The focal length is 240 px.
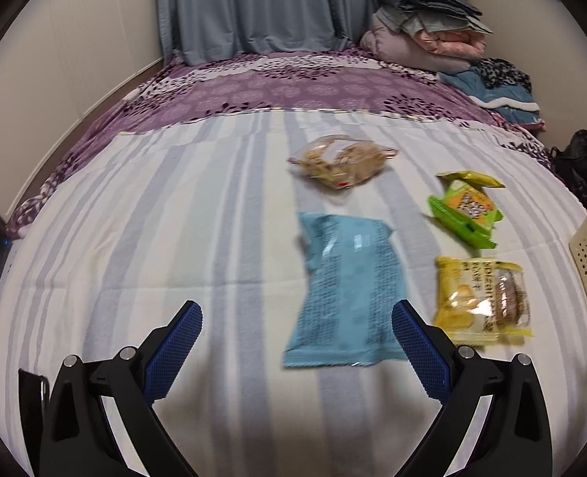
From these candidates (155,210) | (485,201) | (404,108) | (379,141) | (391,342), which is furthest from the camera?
(404,108)

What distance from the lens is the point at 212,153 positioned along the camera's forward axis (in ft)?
1.000

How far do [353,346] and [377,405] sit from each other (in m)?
0.043

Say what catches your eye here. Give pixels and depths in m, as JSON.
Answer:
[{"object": "green wafer pack", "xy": [467, 212], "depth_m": 0.171}, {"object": "yellow cookie packet", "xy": [482, 300], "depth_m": 0.125}, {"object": "light-blue packet", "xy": [348, 289], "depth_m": 0.145}, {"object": "small olive-yellow sachet", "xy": [471, 179], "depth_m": 0.196}]

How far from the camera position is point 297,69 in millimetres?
760

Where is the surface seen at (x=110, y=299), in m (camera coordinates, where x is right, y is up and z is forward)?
(-0.161, -0.054, 0.157)

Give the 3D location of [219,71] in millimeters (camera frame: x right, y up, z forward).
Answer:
(-320, 719, 805)

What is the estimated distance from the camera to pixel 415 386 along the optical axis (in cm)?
11.5

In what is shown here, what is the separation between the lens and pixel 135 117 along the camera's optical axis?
1.947 feet

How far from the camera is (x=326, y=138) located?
0.228 metres

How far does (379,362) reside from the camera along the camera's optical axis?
129mm

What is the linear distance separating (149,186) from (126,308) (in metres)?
0.174

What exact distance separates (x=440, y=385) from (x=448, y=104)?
0.933 m

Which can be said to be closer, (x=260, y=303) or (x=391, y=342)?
(x=391, y=342)

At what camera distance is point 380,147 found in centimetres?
22.8

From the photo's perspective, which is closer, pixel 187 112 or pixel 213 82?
pixel 187 112

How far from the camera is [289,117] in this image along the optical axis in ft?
1.580

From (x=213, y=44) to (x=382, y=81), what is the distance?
35.32 inches
